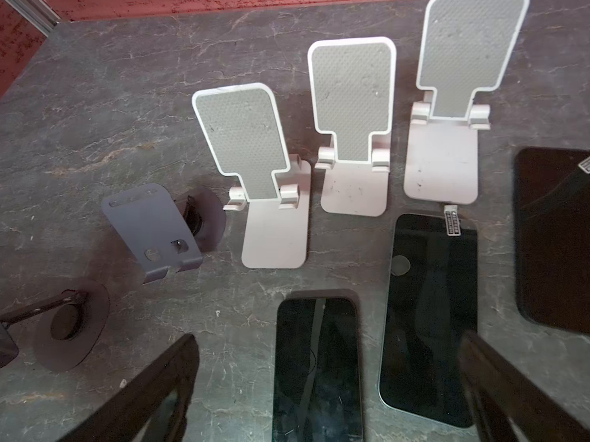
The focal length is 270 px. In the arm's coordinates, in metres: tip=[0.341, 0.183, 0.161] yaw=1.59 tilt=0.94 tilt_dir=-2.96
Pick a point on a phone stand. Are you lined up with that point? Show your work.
Phone stand: pixel (472, 21)
Going straight down, the gripper lands at: (361, 341)
Error right in the image ≈ 0.105 m
Error up in the image ≈ 0.194 m
Image right, in the arm's axes = (cos(yaw), sin(yaw)) = (cos(1.59), sin(1.59)) = (-0.019, 1.000)
Image up, in the arm's axes = (-sin(yaw), cos(yaw)) = (-1.000, -0.019)
Move = error right × image right + error up × image up = 0.105 × (-0.019, 1.000) + 0.194 × (-1.000, -0.019) = (-0.196, 0.101) m
Goal = tip + move = (0.341, 0.183) + (-0.196, 0.101) = (0.145, 0.284) m
Length of the move = √((-0.196)² + 0.101²) = 0.220 m
Lined up (within 0.02 m)? 0.220 ≥ 0.02, so no
